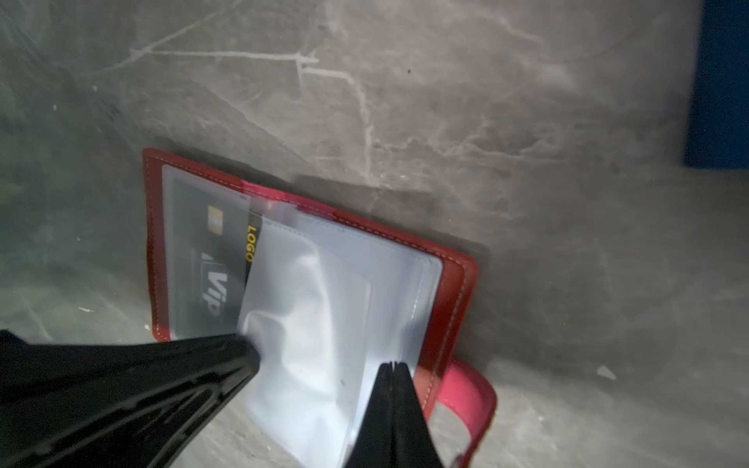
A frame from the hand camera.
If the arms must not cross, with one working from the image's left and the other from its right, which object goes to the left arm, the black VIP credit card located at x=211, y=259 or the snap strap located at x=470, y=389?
The black VIP credit card.
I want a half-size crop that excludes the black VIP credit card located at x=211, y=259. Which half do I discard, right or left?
Left.
